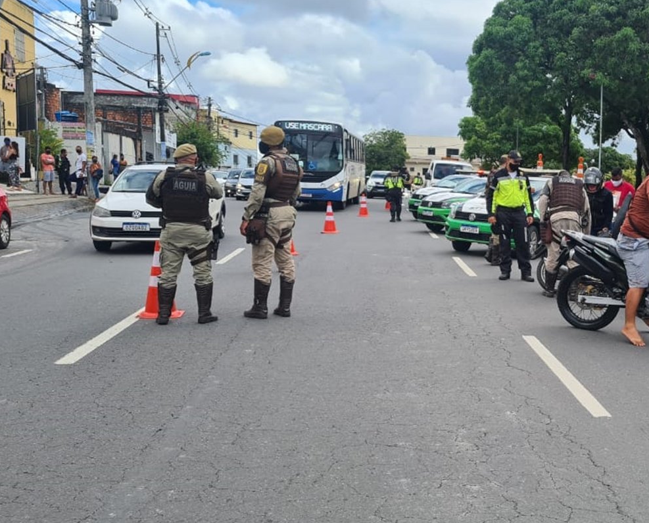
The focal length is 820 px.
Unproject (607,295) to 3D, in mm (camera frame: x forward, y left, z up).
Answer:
(8056, -2789, -341)

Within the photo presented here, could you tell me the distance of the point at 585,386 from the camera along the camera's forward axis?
614cm

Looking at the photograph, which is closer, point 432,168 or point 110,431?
point 110,431

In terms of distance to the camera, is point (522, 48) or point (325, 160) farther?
point (522, 48)

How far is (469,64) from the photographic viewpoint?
126ft

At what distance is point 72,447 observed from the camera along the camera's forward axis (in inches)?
183

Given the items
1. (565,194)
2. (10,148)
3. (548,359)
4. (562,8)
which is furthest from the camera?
(562,8)

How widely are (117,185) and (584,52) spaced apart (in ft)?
79.4

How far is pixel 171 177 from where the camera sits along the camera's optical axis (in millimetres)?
8166

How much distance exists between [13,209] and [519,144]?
43.9 m

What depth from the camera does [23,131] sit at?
38530 millimetres

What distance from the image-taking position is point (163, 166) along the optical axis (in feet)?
54.9

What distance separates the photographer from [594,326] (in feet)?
26.9

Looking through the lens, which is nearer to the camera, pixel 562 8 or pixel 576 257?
pixel 576 257

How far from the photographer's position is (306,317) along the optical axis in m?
8.83

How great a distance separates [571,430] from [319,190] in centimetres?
2418

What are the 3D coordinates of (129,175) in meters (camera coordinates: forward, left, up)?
(16.09, 3.84, 1.69)

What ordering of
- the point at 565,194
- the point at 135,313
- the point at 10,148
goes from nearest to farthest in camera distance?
1. the point at 135,313
2. the point at 565,194
3. the point at 10,148

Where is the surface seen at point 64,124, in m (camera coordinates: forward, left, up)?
(43.11, 13.76, 7.24)

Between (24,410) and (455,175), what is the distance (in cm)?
2031

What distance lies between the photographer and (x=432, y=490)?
4.09 m

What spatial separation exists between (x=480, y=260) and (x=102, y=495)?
11.6 metres

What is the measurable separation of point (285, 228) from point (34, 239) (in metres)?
10.7
